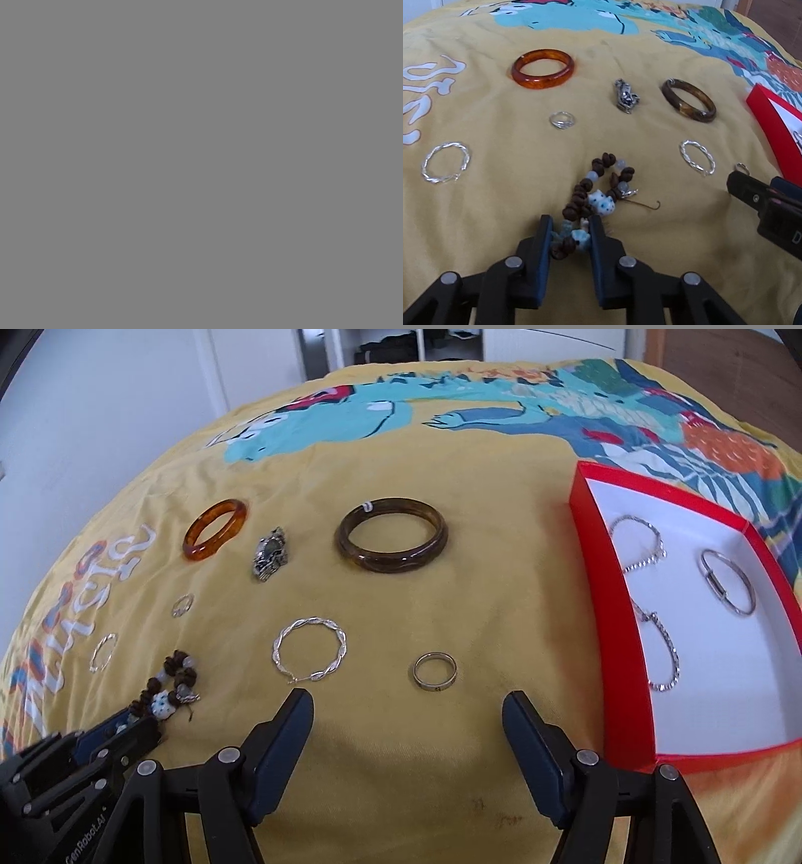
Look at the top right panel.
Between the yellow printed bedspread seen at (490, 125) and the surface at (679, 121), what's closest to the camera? The yellow printed bedspread seen at (490, 125) is in front.
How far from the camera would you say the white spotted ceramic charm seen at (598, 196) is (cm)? About 12.7 centimeters from the camera.
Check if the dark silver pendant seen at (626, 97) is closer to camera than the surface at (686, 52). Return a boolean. true
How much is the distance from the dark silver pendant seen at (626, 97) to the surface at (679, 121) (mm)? They're about 59 millimeters apart.
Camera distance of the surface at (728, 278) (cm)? That's 11.1 centimeters.
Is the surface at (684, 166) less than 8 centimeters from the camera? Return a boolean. false
